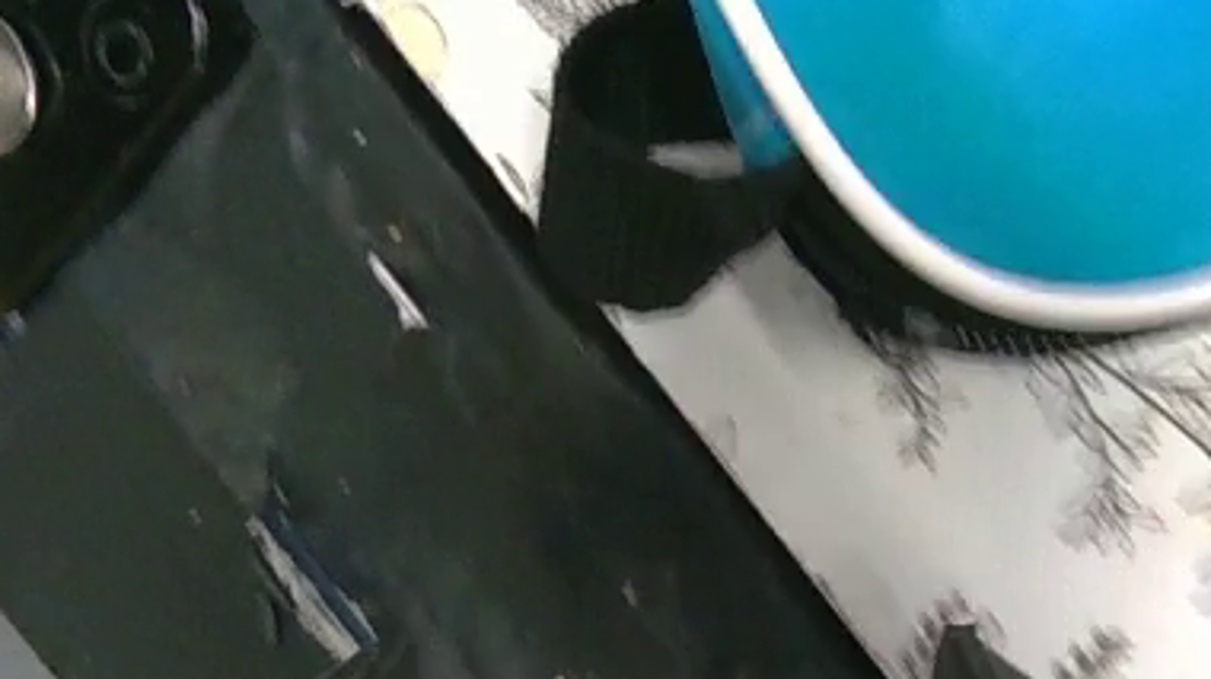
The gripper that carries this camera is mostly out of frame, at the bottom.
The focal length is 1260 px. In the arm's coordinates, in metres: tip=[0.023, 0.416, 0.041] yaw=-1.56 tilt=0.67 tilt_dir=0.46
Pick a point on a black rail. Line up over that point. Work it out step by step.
Black rail: at (463, 562)
Where the gripper would land: (743, 595)
Error right in the image: about -0.043 m
Error up in the image: about 0.000 m
Image right, in the arm's axes = (cos(yaw), sin(yaw)) = (cos(-1.56), sin(-1.56)) = (0.011, -1.000)
Image up, in the arm's axes = (-sin(yaw), cos(yaw)) = (1.000, 0.011)
Move = error right * image right + error up * image up = -0.043 * (0.011, -1.000) + 0.000 * (1.000, 0.011) = (0.000, 0.043) m
Target = tip + move = (0.023, 0.416) + (0.000, 0.043) = (0.023, 0.459) m
Distance to move = sqrt(0.000^2 + 0.043^2) = 0.043 m
Lined up before moving (within 0.02 m)? 0.043 >= 0.02, so no
